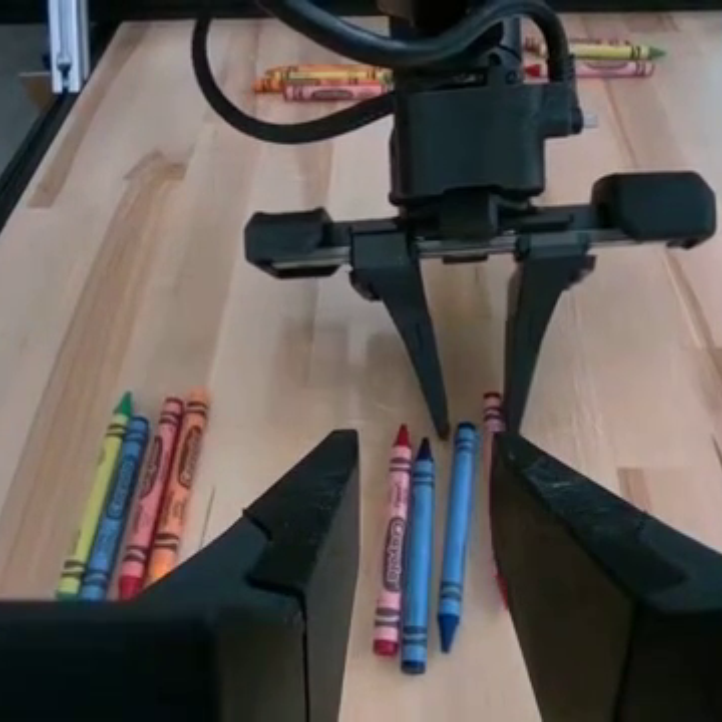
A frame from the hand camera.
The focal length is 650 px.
depth reading for the pink crayon at (400, 462): 26.4 cm
